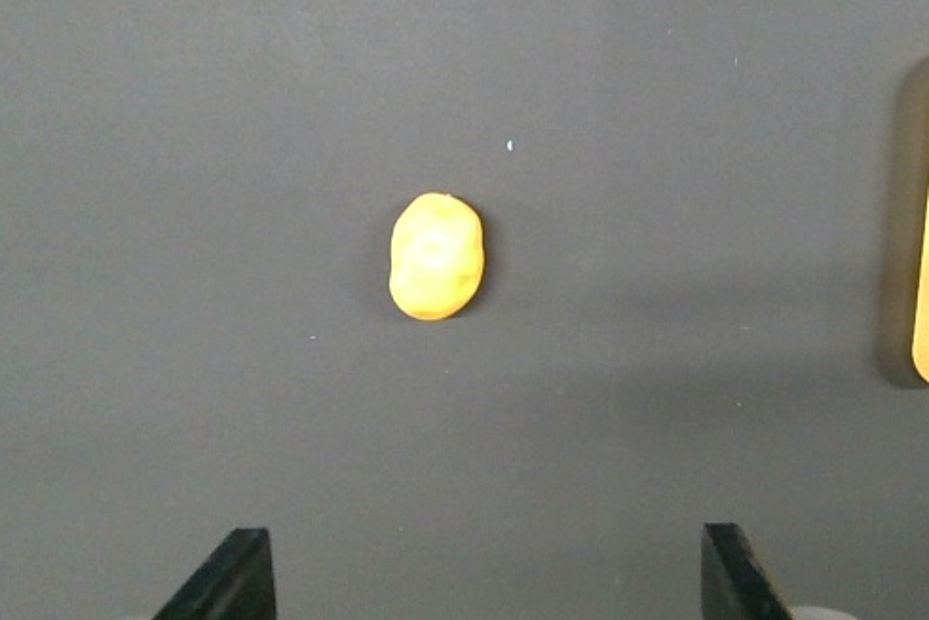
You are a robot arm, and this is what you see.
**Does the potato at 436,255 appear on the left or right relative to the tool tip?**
left

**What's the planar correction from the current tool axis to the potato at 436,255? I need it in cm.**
Shift 6.1 cm left and 5.8 cm up.

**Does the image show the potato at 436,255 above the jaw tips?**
Yes.

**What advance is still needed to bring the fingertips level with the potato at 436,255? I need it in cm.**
That'd be 36.7 cm.

